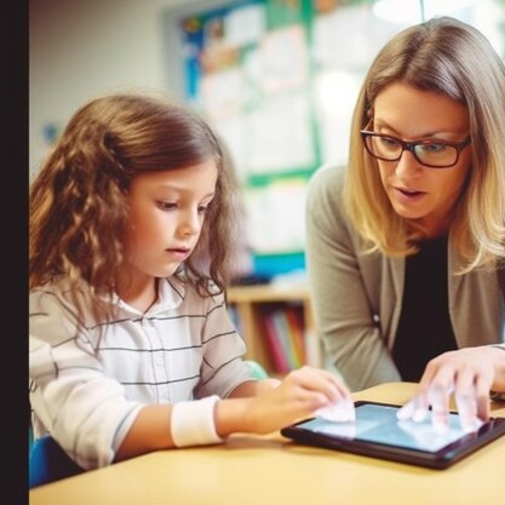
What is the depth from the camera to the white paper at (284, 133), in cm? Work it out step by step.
Opposite edges: (280, 95), (280, 172)
Real size across the view ≈ 17.3 cm
Size in pixels = 172 - 95 = 77 px
Focal length ≈ 660 px
Distance from the camera = focal length · real size / size in pixels = 660 · 17.3 / 77 = 148.3 cm
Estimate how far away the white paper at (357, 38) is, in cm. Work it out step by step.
Opposite edges: (312, 28), (402, 28)
Real size across the view ≈ 20.8 cm
Size in pixels = 402 - 312 = 90 px
Distance from the camera = focal length · real size / size in pixels = 660 · 20.8 / 90 = 152.5 cm
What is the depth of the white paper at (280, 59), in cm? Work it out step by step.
Opposite edges: (283, 28), (283, 91)
Real size across the view ≈ 14.9 cm
Size in pixels = 91 - 28 = 63 px
Distance from the camera = focal length · real size / size in pixels = 660 · 14.9 / 63 = 156.1 cm
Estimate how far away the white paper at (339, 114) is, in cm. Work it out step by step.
Opposite edges: (343, 69), (323, 162)
Real size across the view ≈ 23.1 cm
Size in pixels = √((343 - 323)² + (162 - 69)²) = 95 px
Distance from the camera = focal length · real size / size in pixels = 660 · 23.1 / 95 = 160.5 cm
